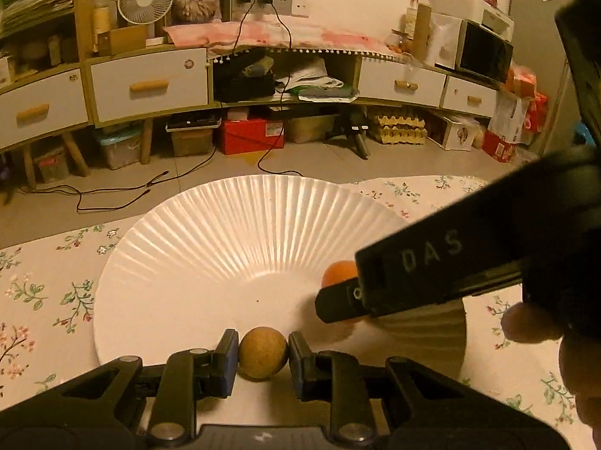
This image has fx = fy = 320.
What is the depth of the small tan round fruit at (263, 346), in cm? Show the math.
Physical size ≈ 2.4 cm
Edge pixels: (263, 326), (263, 379)
Size in the image = 379 - 326 = 53 px
Distance from the camera = focal length · physical size / size in the image = 320 · 2.4 / 53 = 14.5 cm
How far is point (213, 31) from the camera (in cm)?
78.9
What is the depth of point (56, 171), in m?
0.918
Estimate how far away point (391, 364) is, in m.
0.090
